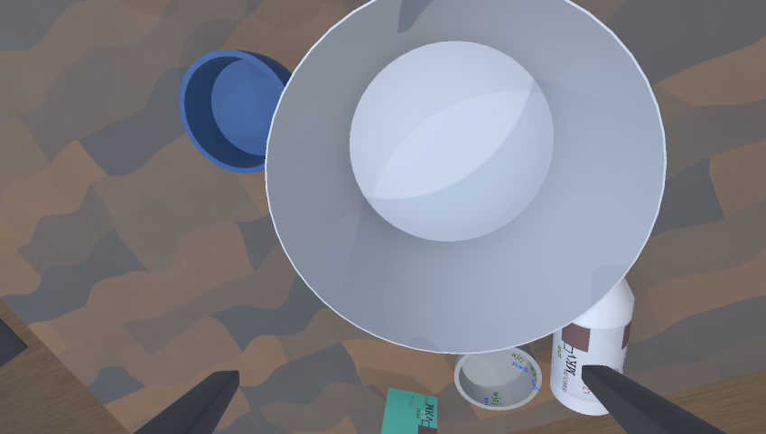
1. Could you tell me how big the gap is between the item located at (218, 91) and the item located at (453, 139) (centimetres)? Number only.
2.8
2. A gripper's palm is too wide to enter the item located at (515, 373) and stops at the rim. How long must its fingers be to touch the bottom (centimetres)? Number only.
1.9
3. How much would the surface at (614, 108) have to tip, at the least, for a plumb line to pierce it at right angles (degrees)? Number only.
80
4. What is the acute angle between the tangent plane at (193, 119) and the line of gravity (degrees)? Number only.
1
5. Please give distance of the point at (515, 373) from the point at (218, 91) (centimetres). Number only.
39.2
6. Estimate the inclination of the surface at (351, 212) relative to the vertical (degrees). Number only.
12
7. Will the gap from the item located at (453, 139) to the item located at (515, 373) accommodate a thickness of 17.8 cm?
No
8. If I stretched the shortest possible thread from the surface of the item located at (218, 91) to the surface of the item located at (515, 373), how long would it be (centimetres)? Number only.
25.0
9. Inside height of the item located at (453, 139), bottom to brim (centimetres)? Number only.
12.0
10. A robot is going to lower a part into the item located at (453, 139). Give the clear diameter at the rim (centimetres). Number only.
21.0
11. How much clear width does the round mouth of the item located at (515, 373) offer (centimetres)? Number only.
7.4
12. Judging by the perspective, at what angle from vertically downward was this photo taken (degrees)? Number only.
24
